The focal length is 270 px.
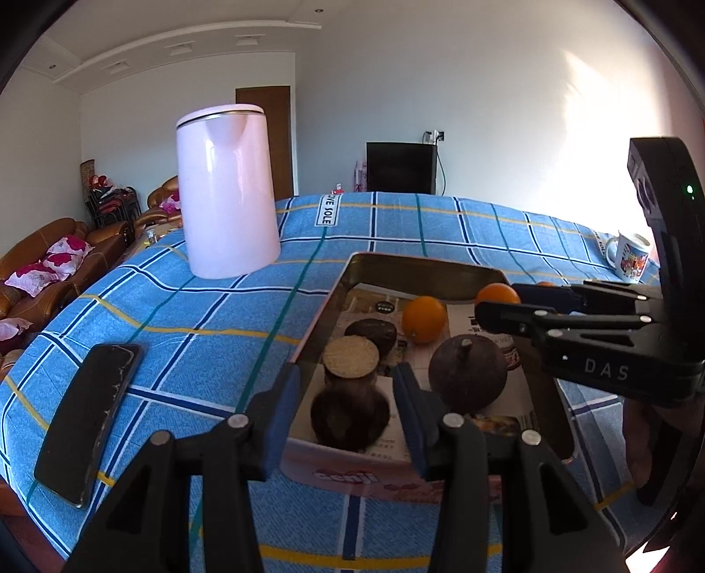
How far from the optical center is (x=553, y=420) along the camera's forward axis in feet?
0.347

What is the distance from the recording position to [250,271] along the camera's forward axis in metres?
0.328

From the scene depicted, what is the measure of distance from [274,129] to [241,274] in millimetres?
4307

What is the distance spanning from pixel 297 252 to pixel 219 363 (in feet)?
0.747

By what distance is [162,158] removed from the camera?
9.185 ft

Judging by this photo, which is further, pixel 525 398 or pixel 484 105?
pixel 484 105

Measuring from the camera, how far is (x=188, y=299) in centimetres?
27.2

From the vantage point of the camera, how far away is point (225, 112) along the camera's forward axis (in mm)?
224

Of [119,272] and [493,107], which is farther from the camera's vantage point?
[493,107]

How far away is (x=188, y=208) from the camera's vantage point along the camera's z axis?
0.905ft

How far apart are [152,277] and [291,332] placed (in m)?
0.225

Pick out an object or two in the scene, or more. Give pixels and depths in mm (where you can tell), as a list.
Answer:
- stem (464,348): 136 mm
- dark round fruit (350,417)
- mug (630,258)
- pink kettle (227,194): 276 mm
- small cork-lidded jar (351,359): 154 mm
- black phone (88,419)

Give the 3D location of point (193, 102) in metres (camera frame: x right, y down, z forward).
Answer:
(-2.194, -2.886, 2.635)

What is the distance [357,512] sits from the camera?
0.337 ft

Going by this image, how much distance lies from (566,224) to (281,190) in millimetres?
4332

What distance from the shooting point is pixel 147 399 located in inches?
5.95

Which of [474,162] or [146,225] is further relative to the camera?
[146,225]

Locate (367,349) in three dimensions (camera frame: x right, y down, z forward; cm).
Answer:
(1.3, 2.9, 16.0)
